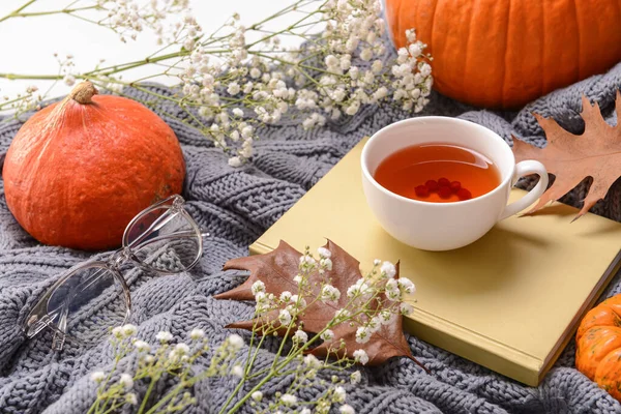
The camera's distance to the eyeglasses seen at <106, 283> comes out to 0.74 meters.
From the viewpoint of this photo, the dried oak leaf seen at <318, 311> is 0.69 meters away.
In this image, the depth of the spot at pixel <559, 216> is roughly 0.76 meters.
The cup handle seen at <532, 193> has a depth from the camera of 0.73 meters.
